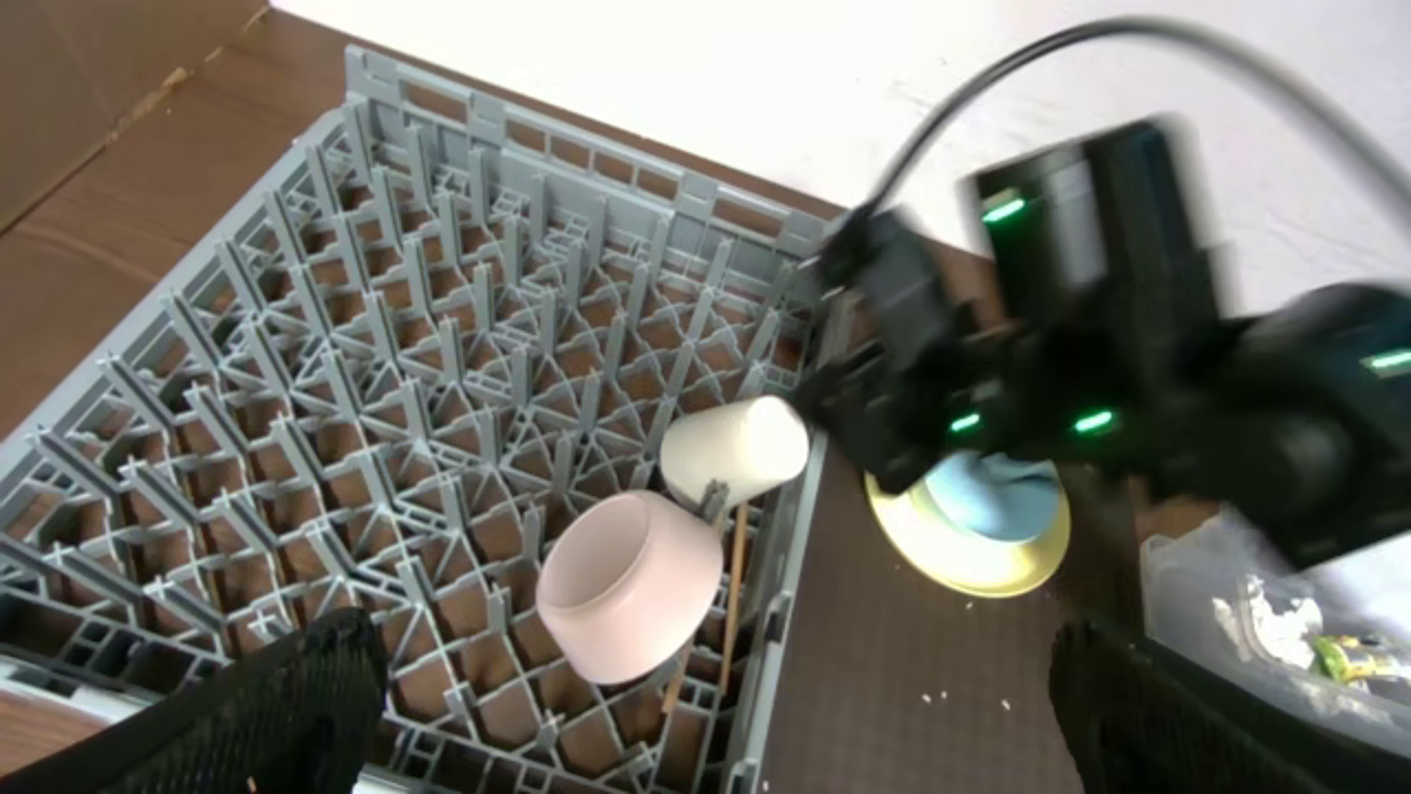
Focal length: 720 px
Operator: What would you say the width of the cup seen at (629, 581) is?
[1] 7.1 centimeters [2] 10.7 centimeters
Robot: 2
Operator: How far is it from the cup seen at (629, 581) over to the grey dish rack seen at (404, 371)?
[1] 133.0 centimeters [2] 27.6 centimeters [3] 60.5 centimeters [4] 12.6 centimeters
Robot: 2
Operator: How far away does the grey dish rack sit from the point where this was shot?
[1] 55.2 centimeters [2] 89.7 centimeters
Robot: 1
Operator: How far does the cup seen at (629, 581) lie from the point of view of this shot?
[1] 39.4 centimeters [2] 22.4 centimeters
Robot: 1
